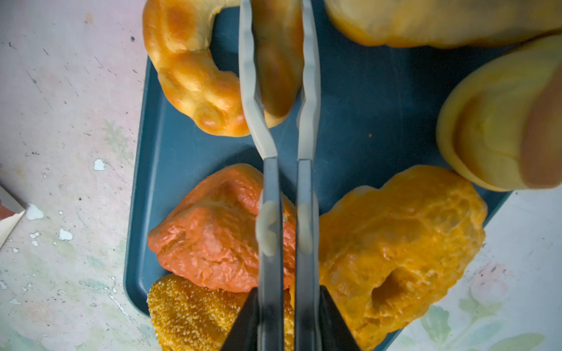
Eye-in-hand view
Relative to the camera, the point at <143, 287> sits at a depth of 212 millimetres.
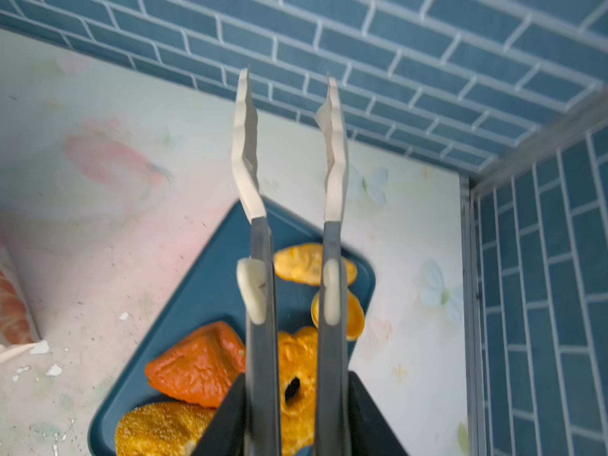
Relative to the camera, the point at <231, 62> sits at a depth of 465 millimetres.
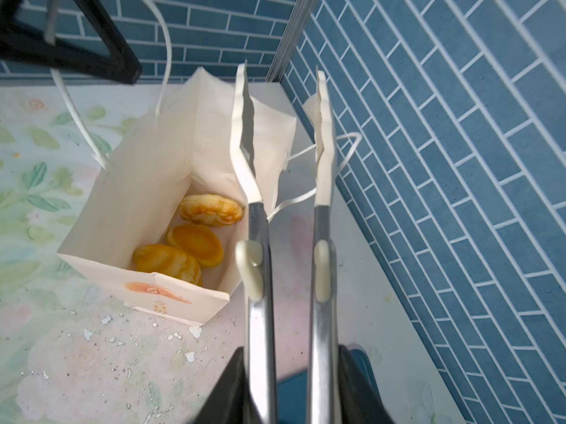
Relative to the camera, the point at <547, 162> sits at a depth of 353 millimetres.
